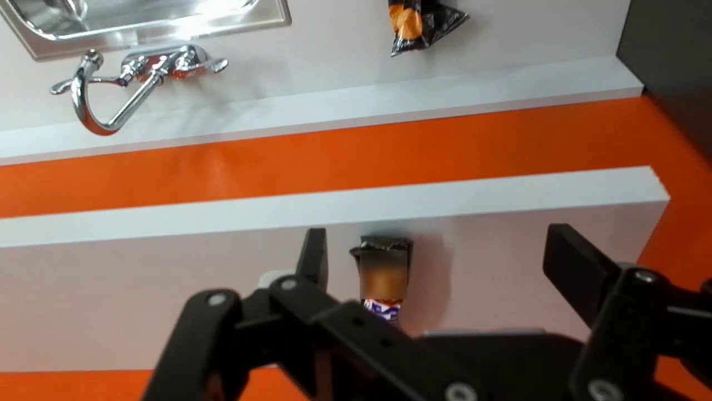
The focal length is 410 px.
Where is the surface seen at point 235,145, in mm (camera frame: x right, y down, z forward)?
(-209, -97, 690)

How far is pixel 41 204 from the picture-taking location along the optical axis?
66.0cm

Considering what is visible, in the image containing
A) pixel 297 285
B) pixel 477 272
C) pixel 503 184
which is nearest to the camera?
pixel 297 285

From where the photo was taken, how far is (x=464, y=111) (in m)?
0.647

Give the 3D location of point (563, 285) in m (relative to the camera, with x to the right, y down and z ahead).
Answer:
(0.074, 0.030, 0.147)

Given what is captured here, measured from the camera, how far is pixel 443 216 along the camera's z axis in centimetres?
22.3

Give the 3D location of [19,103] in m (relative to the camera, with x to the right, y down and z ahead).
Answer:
(-0.664, -0.194, 0.798)

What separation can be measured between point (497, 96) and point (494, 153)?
121 millimetres

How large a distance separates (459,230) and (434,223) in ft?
0.053

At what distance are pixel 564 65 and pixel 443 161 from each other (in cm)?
28.7

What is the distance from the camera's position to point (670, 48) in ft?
1.811

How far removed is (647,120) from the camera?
1.903 feet

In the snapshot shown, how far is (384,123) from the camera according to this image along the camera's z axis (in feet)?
2.190

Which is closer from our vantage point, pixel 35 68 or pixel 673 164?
pixel 673 164

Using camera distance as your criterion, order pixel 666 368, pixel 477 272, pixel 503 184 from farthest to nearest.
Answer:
pixel 666 368
pixel 477 272
pixel 503 184

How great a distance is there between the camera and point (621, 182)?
0.221m

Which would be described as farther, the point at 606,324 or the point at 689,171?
the point at 689,171

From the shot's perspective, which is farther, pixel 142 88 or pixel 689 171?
pixel 142 88

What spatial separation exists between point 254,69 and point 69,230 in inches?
20.68

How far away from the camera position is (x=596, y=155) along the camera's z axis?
55.0cm

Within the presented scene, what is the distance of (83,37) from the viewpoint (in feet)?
2.298

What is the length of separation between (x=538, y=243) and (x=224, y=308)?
19.1 centimetres

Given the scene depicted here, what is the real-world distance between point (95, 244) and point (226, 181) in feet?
1.238
